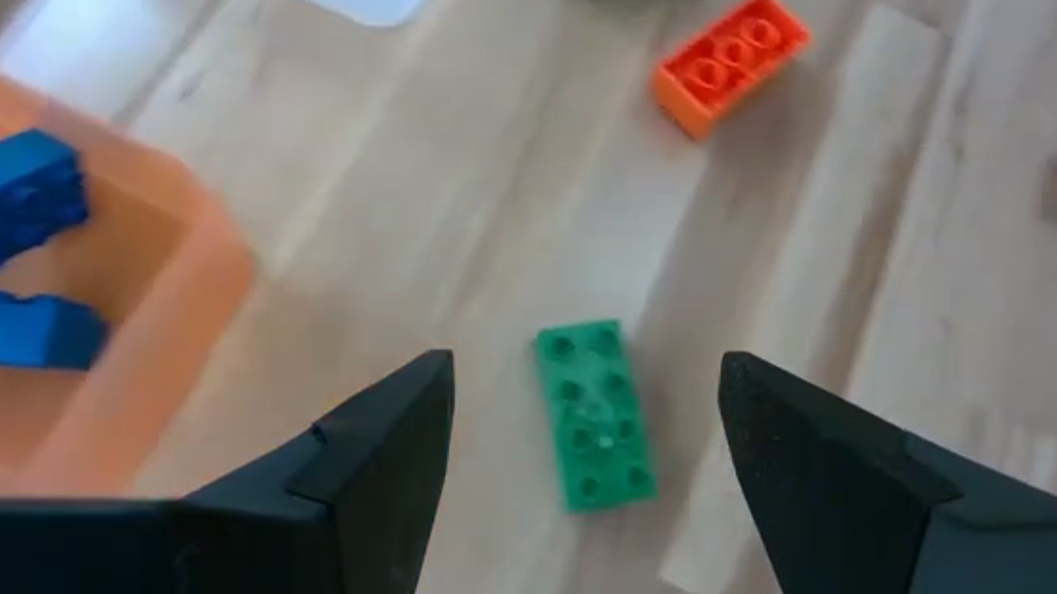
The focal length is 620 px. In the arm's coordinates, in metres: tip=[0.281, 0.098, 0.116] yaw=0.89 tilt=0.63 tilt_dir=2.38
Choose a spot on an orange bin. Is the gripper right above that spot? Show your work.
Orange bin: pixel (33, 430)
Going straight down, the gripper lands at: (553, 419)
Gap right in the image ≈ -0.186 m
Gap up in the image ≈ -0.004 m
Image right, in the arm's axes = (cos(yaw), sin(yaw)) = (cos(0.89), sin(0.89)) = (0.629, 0.777)
Image up, in the arm's axes = (-sin(yaw), cos(yaw)) = (-0.777, 0.629)
Move = gap right × image right + gap up × image up = -0.186 × (0.629, 0.777) + (-0.004) × (-0.777, 0.629) = (-0.114, -0.147) m
Target = tip + move = (0.281, 0.098) + (-0.114, -0.147) = (0.167, -0.049) m
Length of the move = √((-0.114)² + (-0.147)²) = 0.186 m
Lined up (within 0.02 m)? 0.186 ≥ 0.02, so no
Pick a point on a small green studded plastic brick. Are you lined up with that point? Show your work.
Small green studded plastic brick: pixel (582, 348)
Going straight down, the gripper lands at: (553, 419)
Gap right in the image ≈ 0.011 m
Gap up in the image ≈ 0.024 m
Image right, in the arm's axes = (cos(yaw), sin(yaw)) = (cos(0.89), sin(0.89)) = (0.629, 0.777)
Image up, in the arm's axes = (-sin(yaw), cos(yaw)) = (-0.777, 0.629)
Move = gap right × image right + gap up × image up = 0.011 × (0.629, 0.777) + 0.024 × (-0.777, 0.629) = (-0.012, 0.024) m
Target = tip + move = (0.281, 0.098) + (-0.012, 0.024) = (0.269, 0.122) m
Length of the move = √((-0.012)² + 0.024²) = 0.027 m
Lined up (within 0.02 m)? 0.027 ≥ 0.02, so no
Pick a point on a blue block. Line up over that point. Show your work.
Blue block: pixel (4, 191)
Going straight down, the gripper lands at: (553, 419)
Gap right in the image ≈ -0.180 m
Gap up in the image ≈ 0.071 m
Image right, in the arm's axes = (cos(yaw), sin(yaw)) = (cos(0.89), sin(0.89)) = (0.629, 0.777)
Image up, in the arm's axes = (-sin(yaw), cos(yaw)) = (-0.777, 0.629)
Move = gap right × image right + gap up × image up = -0.180 × (0.629, 0.777) + 0.071 × (-0.777, 0.629) = (-0.168, -0.095) m
Target = tip + move = (0.281, 0.098) + (-0.168, -0.095) = (0.113, 0.003) m
Length of the move = √((-0.168)² + (-0.095)²) = 0.193 m
Already lined up (within 0.02 m)? 0.193 ≥ 0.02, so no
